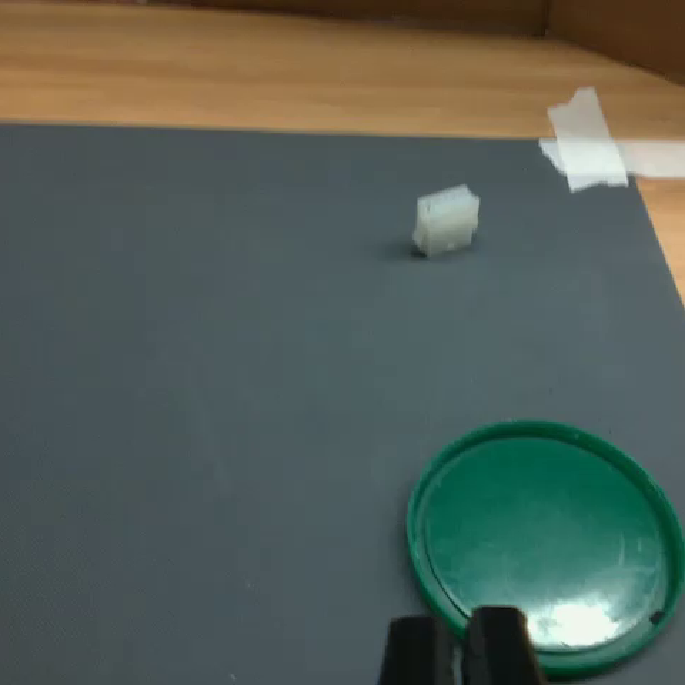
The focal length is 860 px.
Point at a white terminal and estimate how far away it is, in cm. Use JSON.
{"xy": [445, 221], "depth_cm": 36.5}
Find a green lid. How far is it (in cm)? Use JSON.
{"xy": [544, 543], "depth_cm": 27.5}
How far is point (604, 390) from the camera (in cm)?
32.7
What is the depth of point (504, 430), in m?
0.30
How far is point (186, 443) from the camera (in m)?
0.30
